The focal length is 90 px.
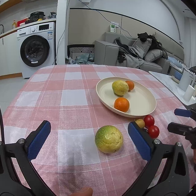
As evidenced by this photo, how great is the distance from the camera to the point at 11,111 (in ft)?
0.570

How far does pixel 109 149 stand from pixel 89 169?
0.050 meters

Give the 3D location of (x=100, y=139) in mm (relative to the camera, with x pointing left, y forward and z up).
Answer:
(-5, 133, -63)

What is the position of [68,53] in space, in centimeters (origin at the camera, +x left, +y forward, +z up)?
(55.2, 158.2, 86.6)

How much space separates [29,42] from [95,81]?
127.2cm

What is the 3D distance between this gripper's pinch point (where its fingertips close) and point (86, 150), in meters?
0.069

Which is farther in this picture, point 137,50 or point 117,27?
point 117,27

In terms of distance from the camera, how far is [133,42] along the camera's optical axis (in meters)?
1.528

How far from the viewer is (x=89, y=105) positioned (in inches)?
9.73

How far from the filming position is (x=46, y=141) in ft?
0.477

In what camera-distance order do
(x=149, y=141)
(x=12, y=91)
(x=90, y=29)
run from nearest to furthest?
(x=149, y=141) → (x=12, y=91) → (x=90, y=29)

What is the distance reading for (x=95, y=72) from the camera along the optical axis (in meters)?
0.423

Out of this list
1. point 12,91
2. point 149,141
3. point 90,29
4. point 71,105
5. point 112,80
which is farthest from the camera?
point 90,29

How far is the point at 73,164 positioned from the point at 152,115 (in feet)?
0.787

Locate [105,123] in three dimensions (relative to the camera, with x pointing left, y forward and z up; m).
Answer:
(-0.017, 0.206, -0.057)

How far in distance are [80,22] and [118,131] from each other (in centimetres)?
189.2

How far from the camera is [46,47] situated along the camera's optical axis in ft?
3.126

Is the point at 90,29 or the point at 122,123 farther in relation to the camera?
the point at 90,29

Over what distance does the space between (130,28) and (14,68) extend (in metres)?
2.411

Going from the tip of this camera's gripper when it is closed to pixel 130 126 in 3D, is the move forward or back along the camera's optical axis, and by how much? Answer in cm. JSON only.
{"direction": "back", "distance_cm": 2.3}

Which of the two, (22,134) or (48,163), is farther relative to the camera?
(22,134)

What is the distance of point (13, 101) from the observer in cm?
20.1

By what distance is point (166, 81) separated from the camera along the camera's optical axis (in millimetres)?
770

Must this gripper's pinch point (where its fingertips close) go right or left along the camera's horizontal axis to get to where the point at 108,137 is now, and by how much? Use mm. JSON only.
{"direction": "right", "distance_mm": 29}

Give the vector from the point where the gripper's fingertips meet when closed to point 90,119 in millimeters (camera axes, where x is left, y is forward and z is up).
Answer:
(4, 78, -20)

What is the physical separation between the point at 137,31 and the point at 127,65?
1.220 m

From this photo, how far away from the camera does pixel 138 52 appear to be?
123.5 cm
